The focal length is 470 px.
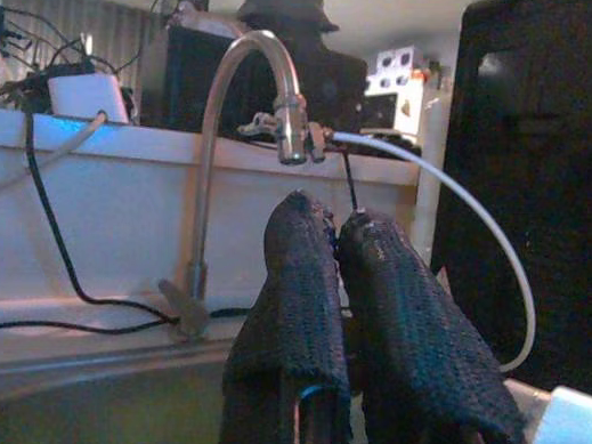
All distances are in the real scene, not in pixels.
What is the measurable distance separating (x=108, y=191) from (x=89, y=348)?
169 mm

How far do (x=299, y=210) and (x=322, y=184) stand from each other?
1.888 ft

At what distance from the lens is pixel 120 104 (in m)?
0.47

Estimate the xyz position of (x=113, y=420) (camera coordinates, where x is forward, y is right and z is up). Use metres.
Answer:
(0.464, -0.180, -0.196)

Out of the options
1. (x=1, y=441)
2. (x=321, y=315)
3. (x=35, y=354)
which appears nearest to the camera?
(x=321, y=315)

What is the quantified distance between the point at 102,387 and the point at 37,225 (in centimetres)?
17.7

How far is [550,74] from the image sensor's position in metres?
0.49

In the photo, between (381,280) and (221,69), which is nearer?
(381,280)

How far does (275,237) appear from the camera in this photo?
8.4 cm

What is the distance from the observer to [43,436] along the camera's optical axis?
0.42m

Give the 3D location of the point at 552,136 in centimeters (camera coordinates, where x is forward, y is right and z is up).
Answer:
(49.1, 27.6, 9.2)

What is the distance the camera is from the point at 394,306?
0.223 ft

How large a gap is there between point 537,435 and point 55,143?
476 mm

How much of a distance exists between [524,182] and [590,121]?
0.297ft

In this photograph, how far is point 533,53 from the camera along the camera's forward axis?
0.51m

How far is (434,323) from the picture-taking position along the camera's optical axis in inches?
2.54

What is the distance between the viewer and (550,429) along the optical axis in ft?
0.40

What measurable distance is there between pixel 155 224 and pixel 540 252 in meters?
0.43

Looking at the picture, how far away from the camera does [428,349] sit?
6.1 centimetres

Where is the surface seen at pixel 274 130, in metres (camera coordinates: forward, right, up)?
(0.364, -0.017, 0.072)

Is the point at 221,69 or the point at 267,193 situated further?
the point at 267,193

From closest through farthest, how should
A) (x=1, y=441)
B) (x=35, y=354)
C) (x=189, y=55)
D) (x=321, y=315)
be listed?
1. (x=321, y=315)
2. (x=1, y=441)
3. (x=35, y=354)
4. (x=189, y=55)

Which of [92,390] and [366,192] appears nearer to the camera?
[92,390]
